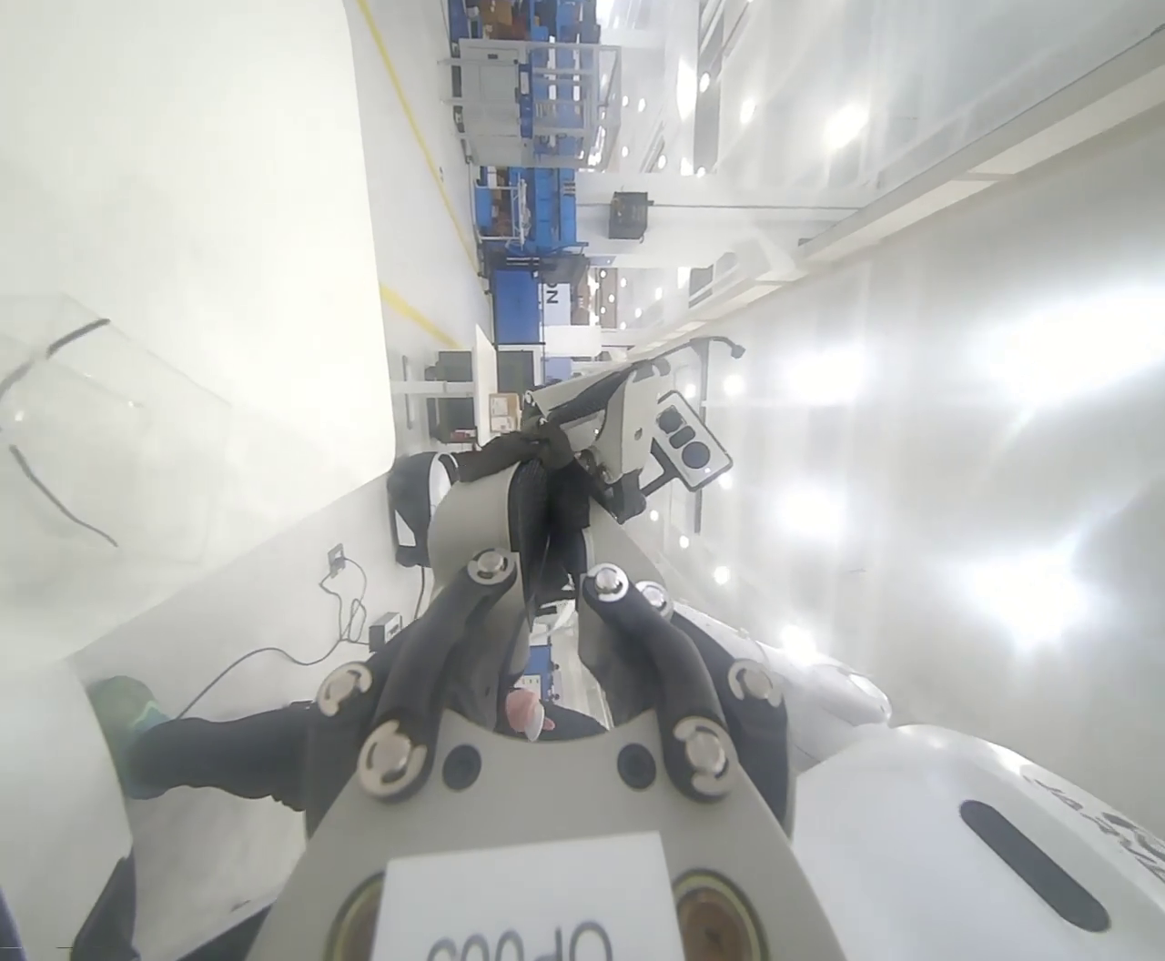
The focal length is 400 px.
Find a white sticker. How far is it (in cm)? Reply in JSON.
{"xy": [560, 899], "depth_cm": 4.8}
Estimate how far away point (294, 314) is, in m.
0.374
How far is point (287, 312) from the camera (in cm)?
36.1
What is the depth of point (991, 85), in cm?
315.7
